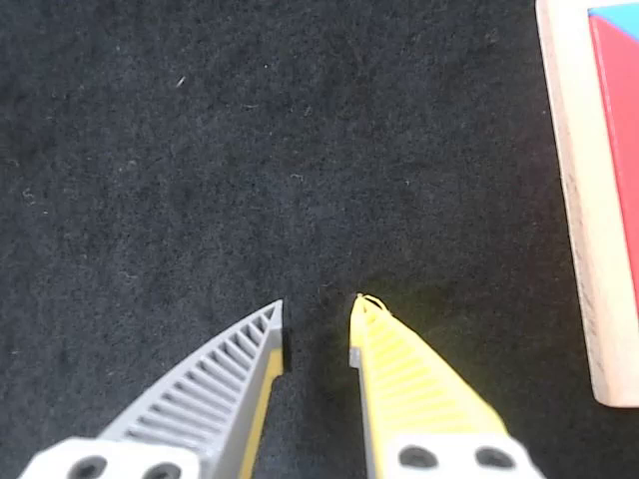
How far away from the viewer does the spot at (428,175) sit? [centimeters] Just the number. 13.5
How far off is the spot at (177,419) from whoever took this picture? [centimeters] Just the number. 8.3
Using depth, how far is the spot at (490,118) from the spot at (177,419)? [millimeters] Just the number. 115
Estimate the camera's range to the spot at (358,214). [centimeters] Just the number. 13.7
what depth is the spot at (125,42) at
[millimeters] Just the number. 152
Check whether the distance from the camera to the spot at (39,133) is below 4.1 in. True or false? false
